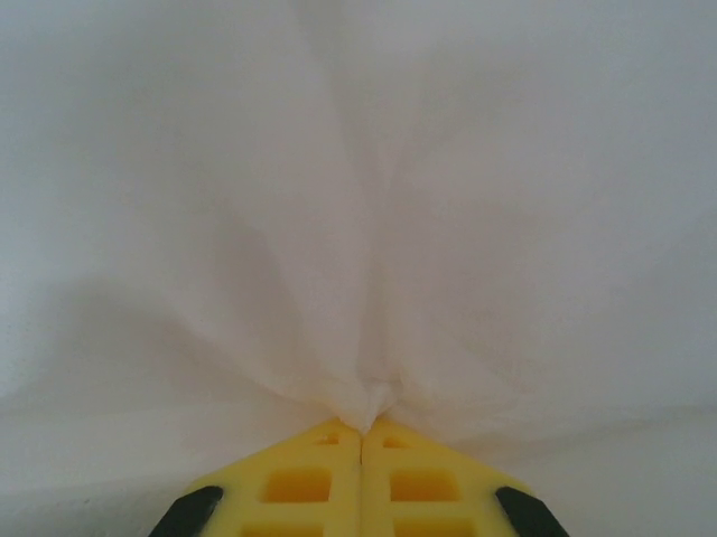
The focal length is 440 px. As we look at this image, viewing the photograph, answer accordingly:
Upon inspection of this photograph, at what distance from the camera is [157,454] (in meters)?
0.101

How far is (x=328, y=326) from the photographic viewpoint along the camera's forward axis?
9.9cm

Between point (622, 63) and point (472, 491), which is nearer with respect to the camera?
point (472, 491)

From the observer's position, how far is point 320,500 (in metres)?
0.071

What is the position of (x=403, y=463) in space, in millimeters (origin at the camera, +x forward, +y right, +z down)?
(71, 7, 31)

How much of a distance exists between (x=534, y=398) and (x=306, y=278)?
0.192ft

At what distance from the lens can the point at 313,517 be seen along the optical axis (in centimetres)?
5.8

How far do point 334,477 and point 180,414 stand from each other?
0.170 ft

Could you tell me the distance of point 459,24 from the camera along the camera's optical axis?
0.313 ft

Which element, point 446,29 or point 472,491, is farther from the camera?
point 446,29

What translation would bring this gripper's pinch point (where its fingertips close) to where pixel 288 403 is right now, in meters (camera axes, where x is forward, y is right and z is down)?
(0.006, -0.016, -0.006)

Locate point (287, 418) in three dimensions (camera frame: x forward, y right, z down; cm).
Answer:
(9.9, -1.6, 3.3)

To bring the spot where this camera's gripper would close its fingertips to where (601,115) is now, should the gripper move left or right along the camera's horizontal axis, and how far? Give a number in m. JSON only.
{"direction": "right", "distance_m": 0.054}

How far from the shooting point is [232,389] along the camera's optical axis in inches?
4.04

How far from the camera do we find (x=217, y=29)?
94mm

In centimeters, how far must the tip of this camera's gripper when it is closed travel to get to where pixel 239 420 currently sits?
2.9

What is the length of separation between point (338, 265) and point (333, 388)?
27mm

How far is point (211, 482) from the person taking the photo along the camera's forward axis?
0.212ft

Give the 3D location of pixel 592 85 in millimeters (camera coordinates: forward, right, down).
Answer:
(98, 52, -42)

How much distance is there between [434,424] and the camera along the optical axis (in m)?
0.098

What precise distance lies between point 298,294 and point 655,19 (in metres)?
0.099

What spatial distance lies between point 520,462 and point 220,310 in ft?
0.256

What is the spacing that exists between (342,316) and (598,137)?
0.230 ft
